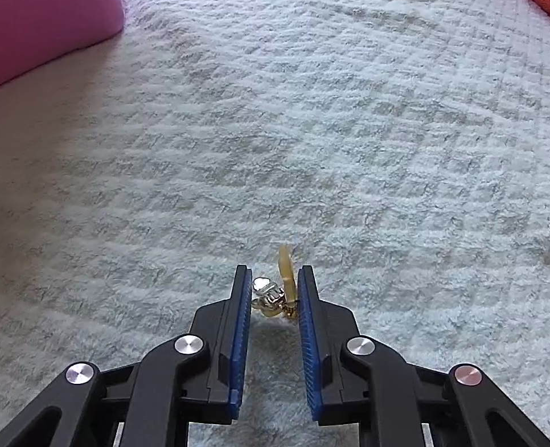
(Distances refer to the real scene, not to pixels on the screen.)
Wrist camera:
spatial distance point (435, 156) to point (390, 385) - 14.5 cm
depth reading for point (237, 229) - 15.3 cm
dist point (275, 364) to point (237, 229) - 6.0 cm
greater camera distance (point (331, 337), point (435, 156)) - point (435, 156)
estimated 3D distance, point (58, 172) to point (302, 197) - 13.8 cm
closer one (point (275, 364), point (302, 197)) - point (275, 364)
depth reading for point (390, 385) - 6.6 cm
point (58, 172) depth (from camera) - 17.1 cm
